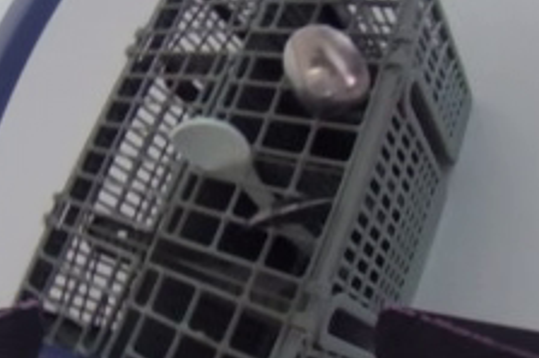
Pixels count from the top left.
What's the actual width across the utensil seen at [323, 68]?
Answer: 2.9 centimeters
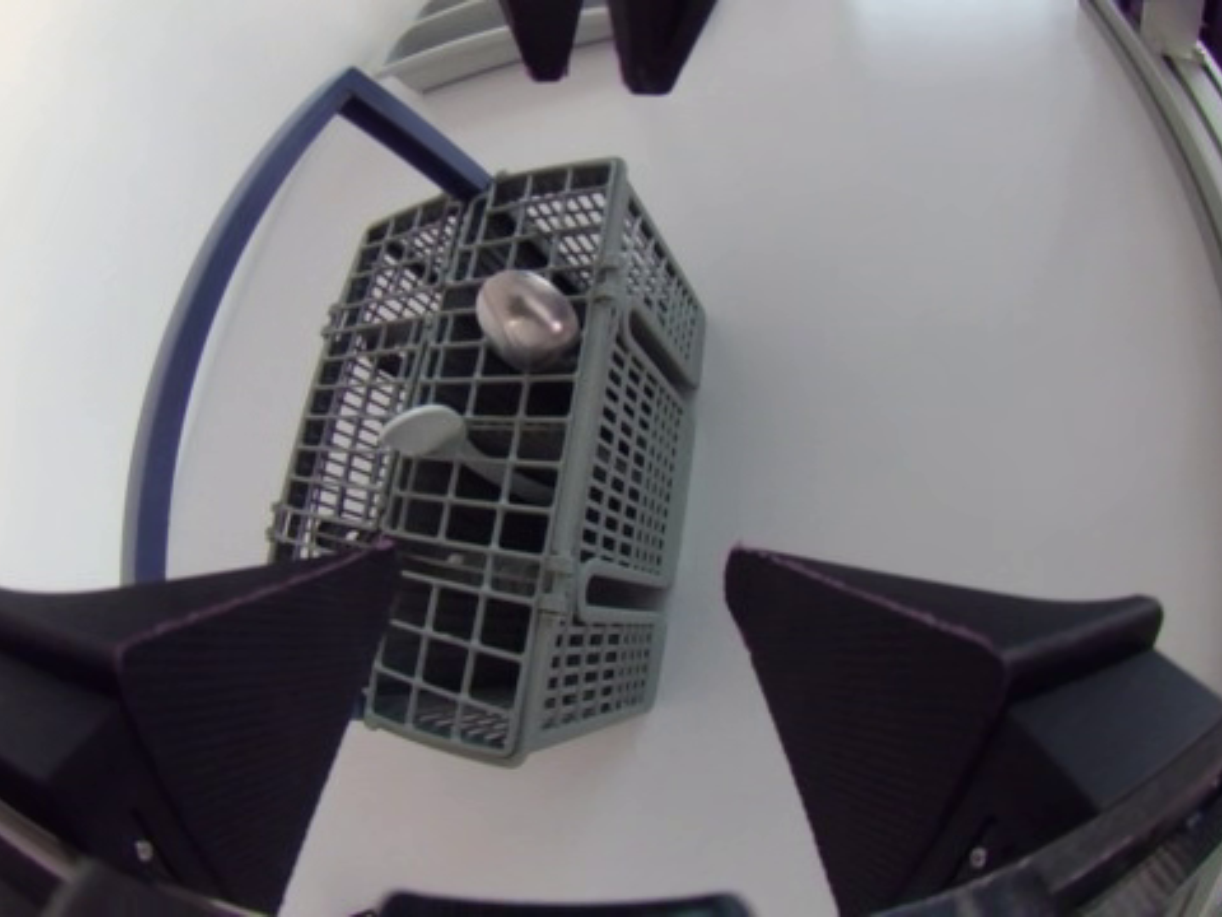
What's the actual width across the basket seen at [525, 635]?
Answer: 17.8 centimeters
